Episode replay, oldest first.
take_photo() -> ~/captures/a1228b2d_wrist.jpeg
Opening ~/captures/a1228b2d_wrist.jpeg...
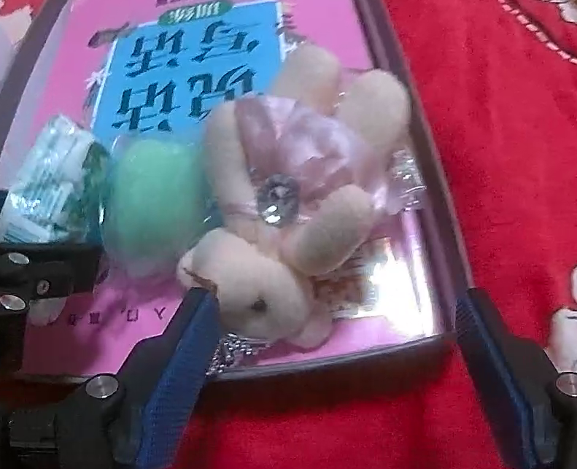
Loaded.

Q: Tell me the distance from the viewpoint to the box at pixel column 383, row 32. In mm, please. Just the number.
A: 209
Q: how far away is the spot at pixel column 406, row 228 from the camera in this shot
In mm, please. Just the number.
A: 180
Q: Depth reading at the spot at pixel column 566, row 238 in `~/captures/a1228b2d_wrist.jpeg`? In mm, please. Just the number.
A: 167
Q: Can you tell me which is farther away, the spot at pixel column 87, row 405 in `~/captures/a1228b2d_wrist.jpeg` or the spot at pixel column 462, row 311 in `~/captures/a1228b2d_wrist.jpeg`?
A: spot at pixel column 462, row 311 in `~/captures/a1228b2d_wrist.jpeg`
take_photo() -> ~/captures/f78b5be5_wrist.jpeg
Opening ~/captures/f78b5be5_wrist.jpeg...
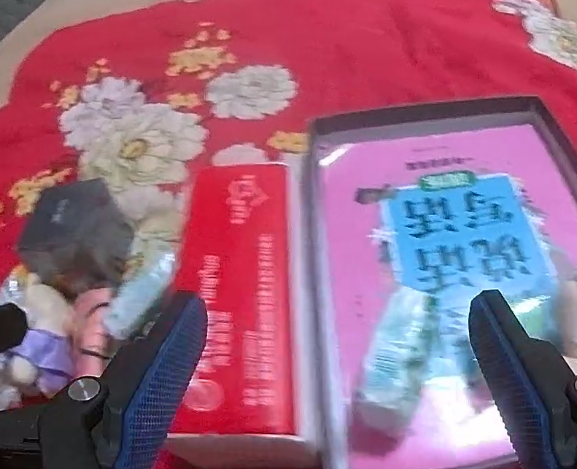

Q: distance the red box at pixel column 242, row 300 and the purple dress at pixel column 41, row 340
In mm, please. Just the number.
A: 164
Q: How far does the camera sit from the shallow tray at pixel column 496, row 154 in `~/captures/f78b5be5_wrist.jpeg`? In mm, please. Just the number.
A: 364
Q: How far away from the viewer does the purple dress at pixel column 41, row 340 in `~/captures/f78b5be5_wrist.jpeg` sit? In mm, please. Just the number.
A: 279
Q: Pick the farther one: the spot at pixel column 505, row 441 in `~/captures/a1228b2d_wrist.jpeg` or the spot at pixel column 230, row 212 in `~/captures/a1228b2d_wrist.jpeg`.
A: spot at pixel column 230, row 212 in `~/captures/a1228b2d_wrist.jpeg`
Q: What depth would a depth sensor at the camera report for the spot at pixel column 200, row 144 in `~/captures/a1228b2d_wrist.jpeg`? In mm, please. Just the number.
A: 162
